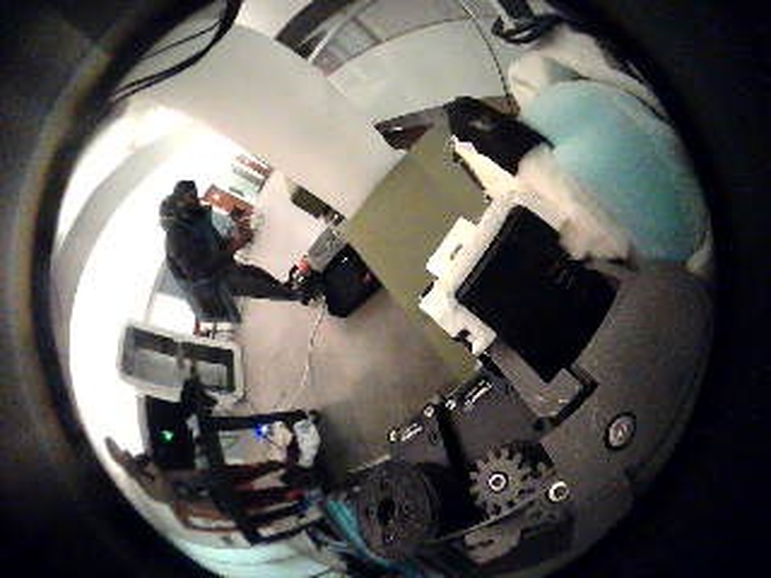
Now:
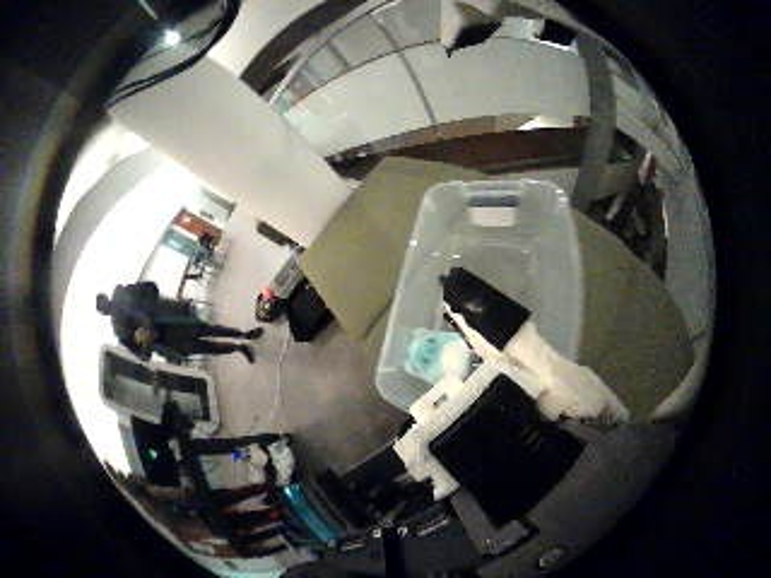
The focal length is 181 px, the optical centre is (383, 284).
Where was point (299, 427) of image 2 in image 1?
[329, 407]
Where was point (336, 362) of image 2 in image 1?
[374, 341]
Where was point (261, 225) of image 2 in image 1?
[298, 192]
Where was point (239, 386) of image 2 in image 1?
[267, 364]
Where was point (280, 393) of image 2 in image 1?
[310, 369]
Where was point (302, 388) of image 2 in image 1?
[334, 366]
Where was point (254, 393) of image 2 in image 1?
[282, 367]
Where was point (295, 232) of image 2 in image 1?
[335, 200]
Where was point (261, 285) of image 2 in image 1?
[294, 259]
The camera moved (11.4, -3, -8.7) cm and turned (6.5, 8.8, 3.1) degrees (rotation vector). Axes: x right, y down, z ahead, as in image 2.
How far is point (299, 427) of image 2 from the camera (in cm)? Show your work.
In image 1: (329, 407)
Lens distortion: too large to triangulate
Depth by eye: about 108.5 cm
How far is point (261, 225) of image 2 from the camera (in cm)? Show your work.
In image 1: (298, 192)
Lens distortion: too large to triangulate
Depth by eye: about 160.4 cm
